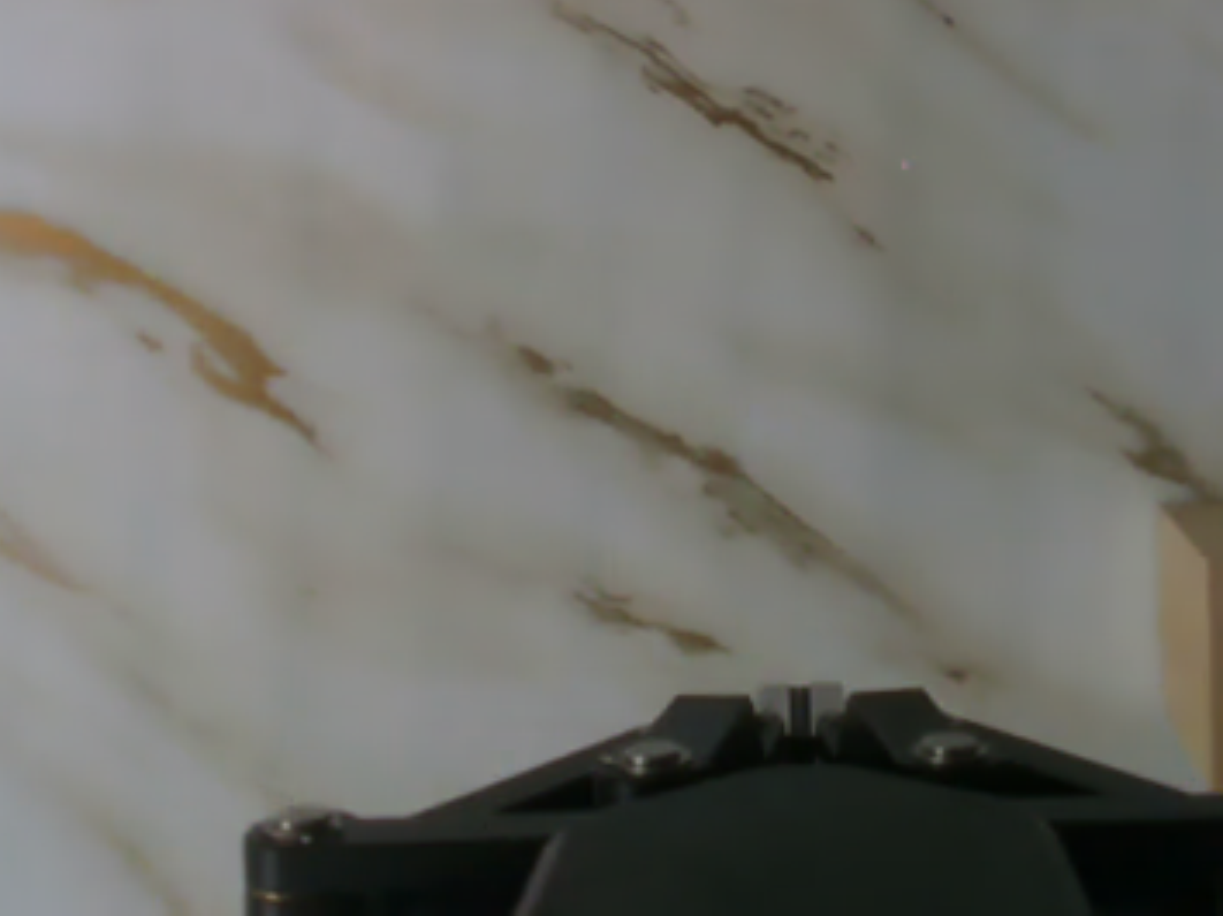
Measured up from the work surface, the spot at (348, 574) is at 0 millimeters.
